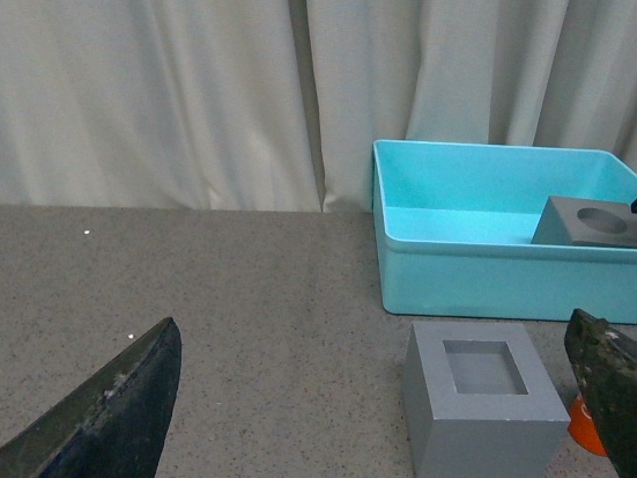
What's the range from the camera to the spot at pixel [6, 264]?
54.9 centimetres
Can you tell how far the spot at pixel [452, 76] is from the camera?
56.2 centimetres
From where the camera is, is the spot at pixel [528, 298] the more distant one compared to the spot at pixel [216, 52]?
No
Which is closer: the spot at pixel [631, 144], the spot at pixel [636, 473]?
The spot at pixel [636, 473]
The spot at pixel [97, 301] is how far from the camera?
49.6 centimetres
What's the 3D distance the spot at pixel [452, 76] to the spot at pixel [97, 301]?
48.5 centimetres
